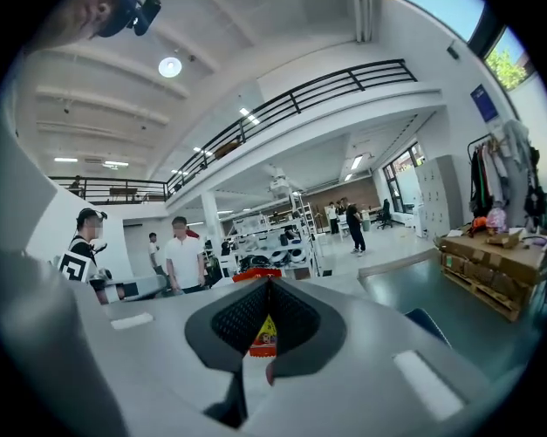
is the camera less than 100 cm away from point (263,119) No.
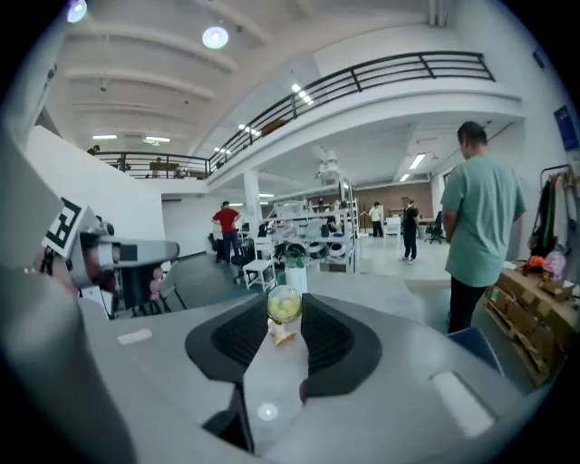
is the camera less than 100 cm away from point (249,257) No.
